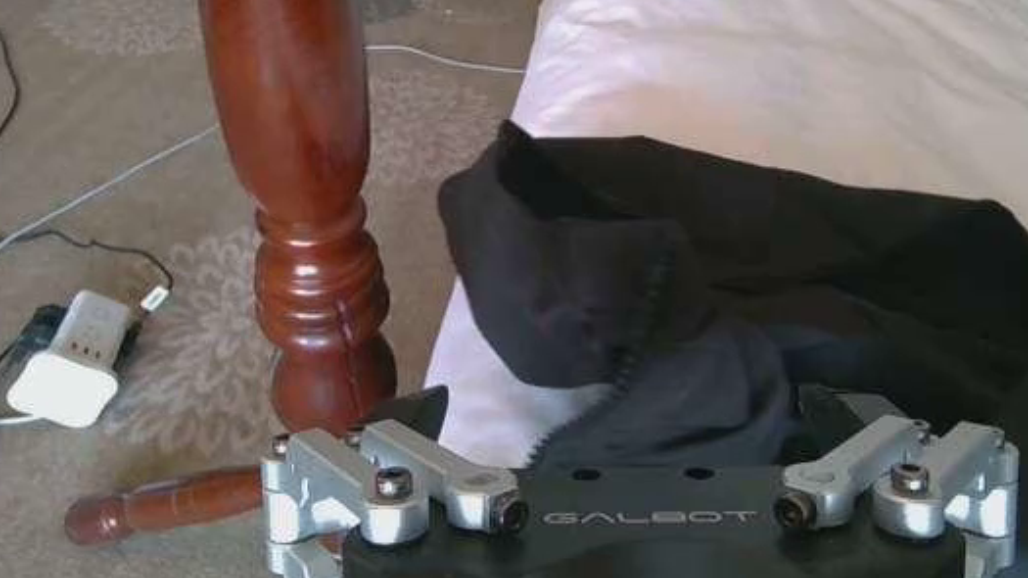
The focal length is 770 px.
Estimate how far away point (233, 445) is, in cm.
101.4
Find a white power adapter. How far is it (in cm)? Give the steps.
Position in the image: (71, 355)
Edges: (42, 420), (120, 303)
Size in pixels = √((120 − 42)² + (420 − 303)²) = 141 px
Actual size ≈ 18.3 cm
Depth = focal length × actual size / size in pixels = 770 × 18.3 / 141 = 99.9 cm
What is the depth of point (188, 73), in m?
1.687
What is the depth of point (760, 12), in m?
0.713
